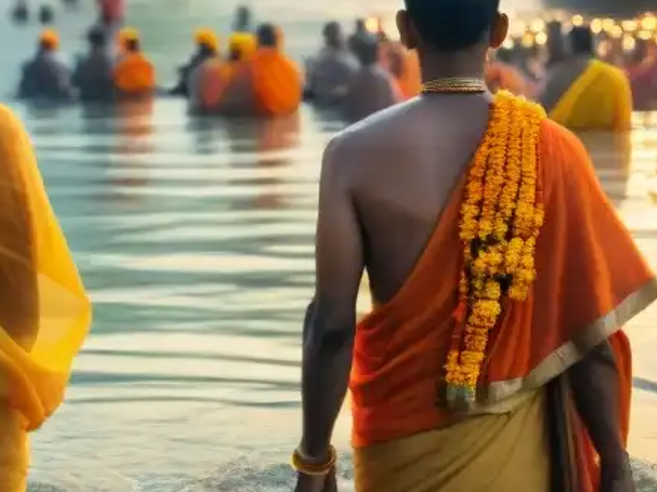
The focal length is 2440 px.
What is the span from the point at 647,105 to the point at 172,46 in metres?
22.5

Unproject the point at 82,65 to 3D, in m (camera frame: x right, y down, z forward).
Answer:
(-2.79, -2.04, 27.74)

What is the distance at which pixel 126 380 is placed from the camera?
9.89 m

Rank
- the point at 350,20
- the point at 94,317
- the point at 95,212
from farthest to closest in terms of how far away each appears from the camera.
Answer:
the point at 350,20
the point at 95,212
the point at 94,317

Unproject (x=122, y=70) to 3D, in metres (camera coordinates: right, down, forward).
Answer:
(-2.33, -1.99, 27.62)

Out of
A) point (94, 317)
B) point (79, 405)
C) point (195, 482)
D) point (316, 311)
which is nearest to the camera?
point (316, 311)

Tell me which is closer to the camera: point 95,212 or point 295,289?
point 295,289

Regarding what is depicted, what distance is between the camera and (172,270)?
44.1ft

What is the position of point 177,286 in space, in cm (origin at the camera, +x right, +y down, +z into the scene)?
(-79, 21, 1275)

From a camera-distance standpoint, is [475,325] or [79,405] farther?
[79,405]

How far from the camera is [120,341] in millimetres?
10909

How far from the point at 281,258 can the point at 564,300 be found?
7.81m

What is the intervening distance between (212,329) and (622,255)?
5.18 meters

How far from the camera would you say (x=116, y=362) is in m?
10.3

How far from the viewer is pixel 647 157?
20.6m

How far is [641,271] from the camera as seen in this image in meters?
6.20

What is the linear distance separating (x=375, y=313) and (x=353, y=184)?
0.35 m

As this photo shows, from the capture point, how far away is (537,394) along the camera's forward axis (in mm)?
6191

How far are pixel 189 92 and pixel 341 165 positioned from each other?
21753 millimetres

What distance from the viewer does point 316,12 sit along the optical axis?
229 feet

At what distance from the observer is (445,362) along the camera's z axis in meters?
6.09

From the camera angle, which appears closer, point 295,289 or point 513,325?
point 513,325

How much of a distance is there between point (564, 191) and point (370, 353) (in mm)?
640
